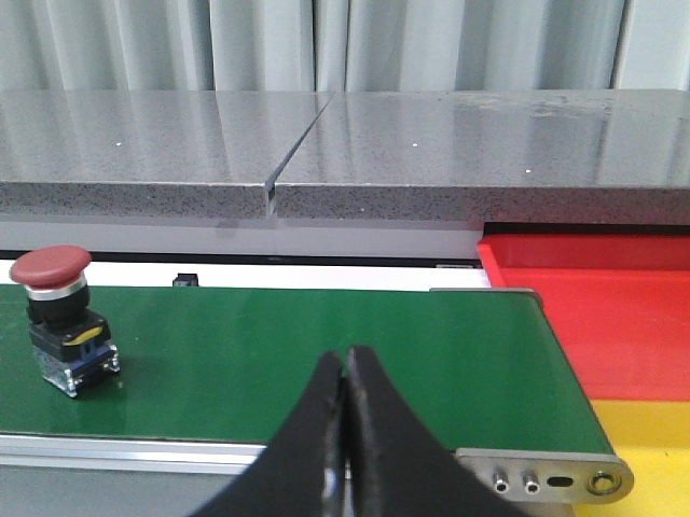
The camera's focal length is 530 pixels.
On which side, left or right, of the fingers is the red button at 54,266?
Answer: With respect to the fingers, the red button at 54,266 is located on the left.
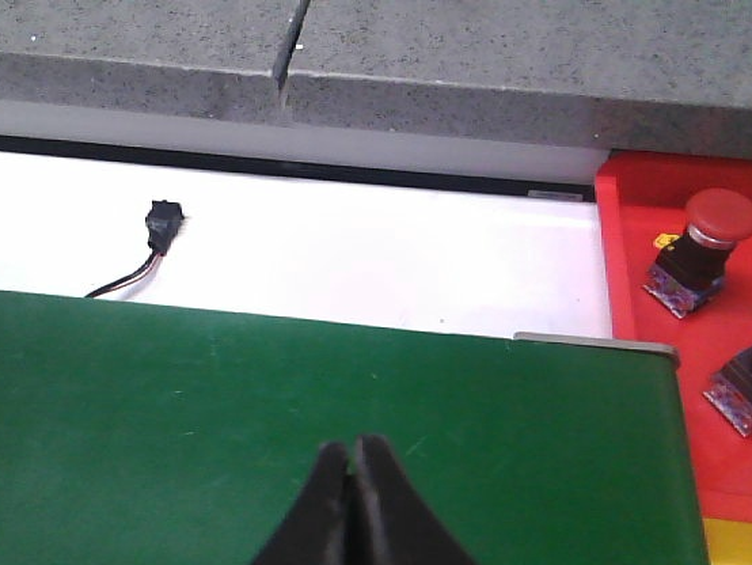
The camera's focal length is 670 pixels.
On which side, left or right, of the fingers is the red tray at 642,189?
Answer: With respect to the fingers, the red tray at 642,189 is located on the right.
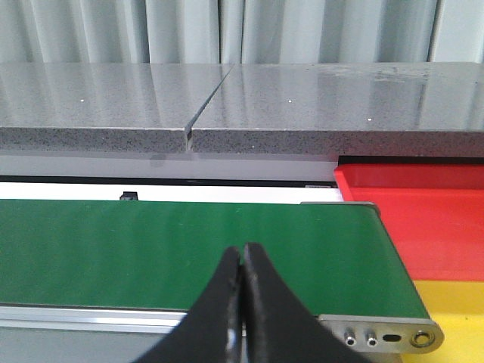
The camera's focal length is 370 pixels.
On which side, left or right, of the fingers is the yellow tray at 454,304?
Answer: With respect to the fingers, the yellow tray at 454,304 is located on the right.
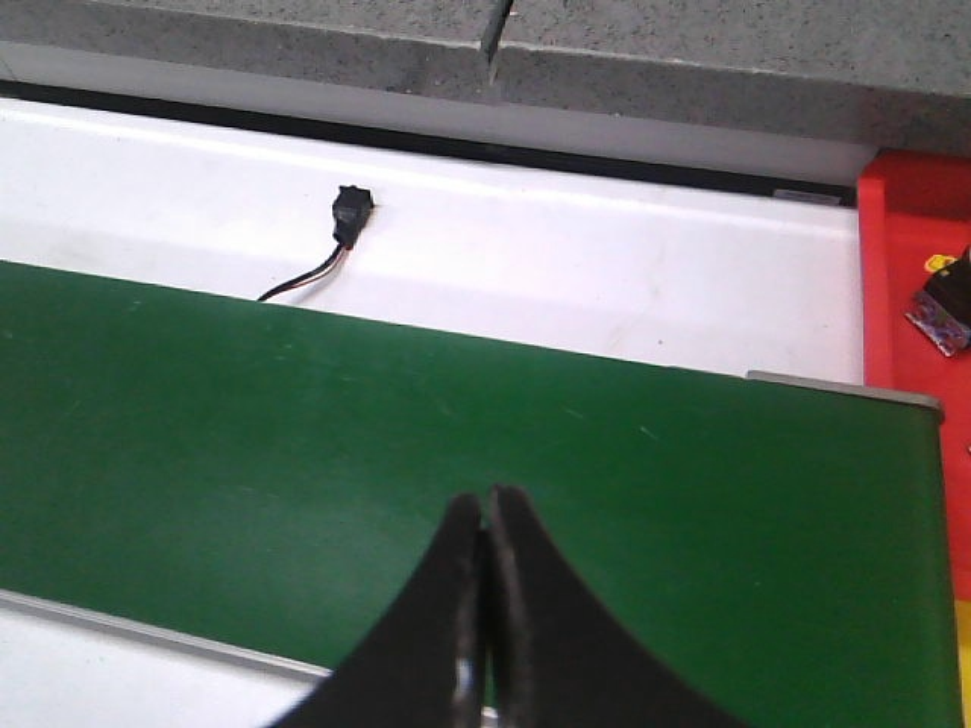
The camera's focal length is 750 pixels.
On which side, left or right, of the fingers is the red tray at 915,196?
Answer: With respect to the fingers, the red tray at 915,196 is located on the right.
